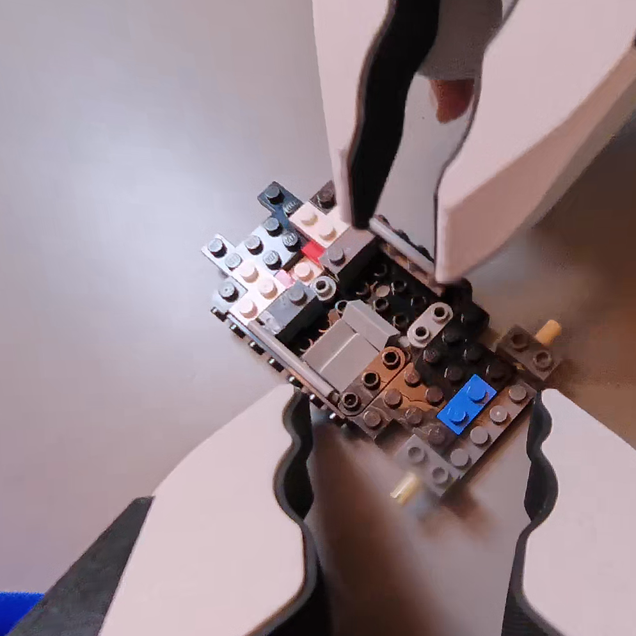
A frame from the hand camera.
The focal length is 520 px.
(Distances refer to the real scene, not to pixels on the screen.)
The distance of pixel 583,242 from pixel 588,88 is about eight centimetres.
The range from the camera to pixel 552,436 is ten centimetres.
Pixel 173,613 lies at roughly seven centimetres from the camera.
